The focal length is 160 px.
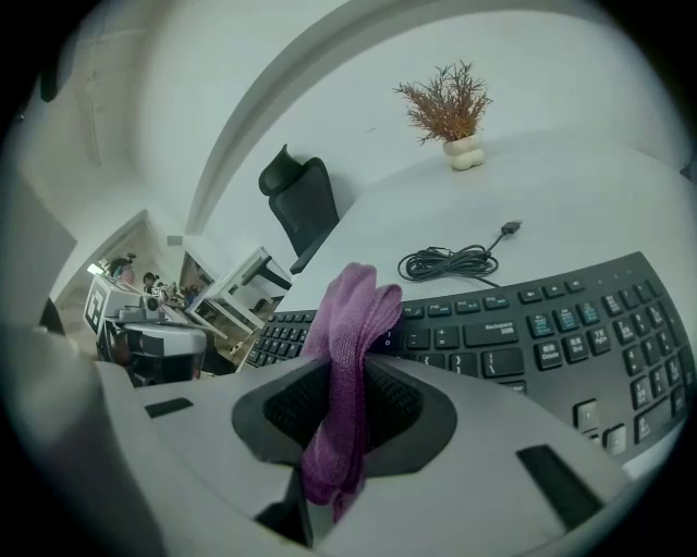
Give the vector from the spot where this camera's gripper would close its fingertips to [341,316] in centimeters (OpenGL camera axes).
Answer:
(0.3, 2.5, -0.4)

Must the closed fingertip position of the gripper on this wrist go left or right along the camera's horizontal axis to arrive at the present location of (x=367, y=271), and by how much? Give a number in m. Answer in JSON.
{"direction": "right", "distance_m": 0.023}

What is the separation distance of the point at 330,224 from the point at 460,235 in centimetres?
72.5

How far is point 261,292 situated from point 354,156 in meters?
2.115

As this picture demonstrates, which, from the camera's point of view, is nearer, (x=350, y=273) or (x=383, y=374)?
(x=383, y=374)

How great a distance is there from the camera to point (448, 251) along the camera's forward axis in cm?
15.5

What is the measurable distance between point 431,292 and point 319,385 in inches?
4.95

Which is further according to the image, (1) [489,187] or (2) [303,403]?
(1) [489,187]

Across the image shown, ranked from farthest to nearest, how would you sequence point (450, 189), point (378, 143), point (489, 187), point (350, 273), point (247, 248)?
point (247, 248) → point (378, 143) → point (450, 189) → point (489, 187) → point (350, 273)

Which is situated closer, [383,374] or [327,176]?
[383,374]

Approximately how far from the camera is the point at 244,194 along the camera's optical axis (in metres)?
1.068

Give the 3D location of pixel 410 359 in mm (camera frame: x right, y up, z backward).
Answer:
(41, -56, -98)

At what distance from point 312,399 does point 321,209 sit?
33.46 inches

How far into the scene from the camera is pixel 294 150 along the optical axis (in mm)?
763

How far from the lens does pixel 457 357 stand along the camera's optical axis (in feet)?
0.272

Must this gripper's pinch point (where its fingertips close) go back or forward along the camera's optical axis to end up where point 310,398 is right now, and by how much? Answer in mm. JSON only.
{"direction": "back", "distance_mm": 30}

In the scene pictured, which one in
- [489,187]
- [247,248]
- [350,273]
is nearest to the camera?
[350,273]

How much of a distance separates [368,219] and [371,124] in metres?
0.573

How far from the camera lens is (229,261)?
187.0cm

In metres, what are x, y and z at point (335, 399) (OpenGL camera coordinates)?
(-0.008, -0.082, -0.092)

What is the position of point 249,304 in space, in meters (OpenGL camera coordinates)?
(-1.567, -0.473, -2.402)

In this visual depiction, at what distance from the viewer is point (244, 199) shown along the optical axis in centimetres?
110.3

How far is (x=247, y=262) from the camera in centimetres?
130.0

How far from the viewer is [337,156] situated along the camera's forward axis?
73.6 cm

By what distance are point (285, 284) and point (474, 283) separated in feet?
3.462

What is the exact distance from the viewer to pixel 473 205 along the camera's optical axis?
21.0 cm

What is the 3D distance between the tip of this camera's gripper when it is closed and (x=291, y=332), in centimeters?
10.2
